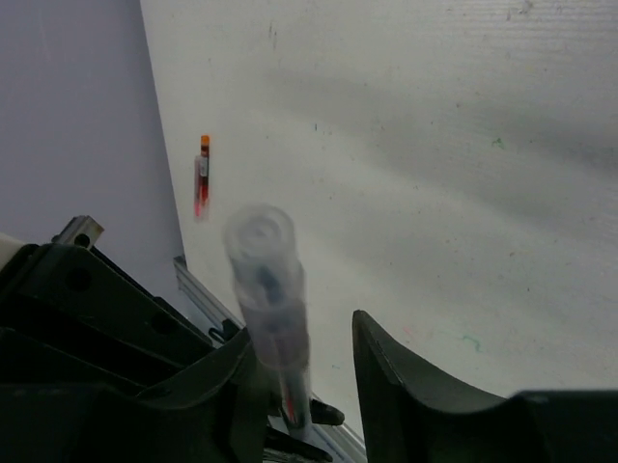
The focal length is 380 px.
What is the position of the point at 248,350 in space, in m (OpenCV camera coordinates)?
(-0.017, 0.029, 0.096)

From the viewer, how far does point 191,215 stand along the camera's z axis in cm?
61.8

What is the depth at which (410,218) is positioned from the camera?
28.6cm

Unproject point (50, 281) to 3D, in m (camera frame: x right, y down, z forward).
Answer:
(-0.084, 0.014, 0.119)

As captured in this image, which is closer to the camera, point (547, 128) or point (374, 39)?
point (547, 128)

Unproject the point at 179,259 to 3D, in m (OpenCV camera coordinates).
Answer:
(-0.272, 0.044, 0.750)

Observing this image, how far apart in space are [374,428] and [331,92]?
266 mm

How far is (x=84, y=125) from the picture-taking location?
0.555 meters

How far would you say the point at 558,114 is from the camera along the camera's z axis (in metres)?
0.192

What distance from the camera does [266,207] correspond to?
1.355ft

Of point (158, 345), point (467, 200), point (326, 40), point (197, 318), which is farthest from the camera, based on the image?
point (197, 318)

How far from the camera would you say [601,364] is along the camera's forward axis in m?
0.217

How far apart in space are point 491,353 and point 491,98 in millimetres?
174

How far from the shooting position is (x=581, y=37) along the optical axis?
6.88 inches

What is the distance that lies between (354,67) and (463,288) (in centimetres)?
18.0

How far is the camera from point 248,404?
0.089 metres

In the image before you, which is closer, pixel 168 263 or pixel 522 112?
pixel 522 112

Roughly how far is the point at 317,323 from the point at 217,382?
0.369 metres

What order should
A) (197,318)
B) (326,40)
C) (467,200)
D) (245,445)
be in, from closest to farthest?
(245,445) < (467,200) < (326,40) < (197,318)

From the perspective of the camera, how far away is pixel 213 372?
82mm

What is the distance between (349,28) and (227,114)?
0.677ft

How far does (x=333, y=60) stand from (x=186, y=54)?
255mm

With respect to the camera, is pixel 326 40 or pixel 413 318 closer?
pixel 326 40
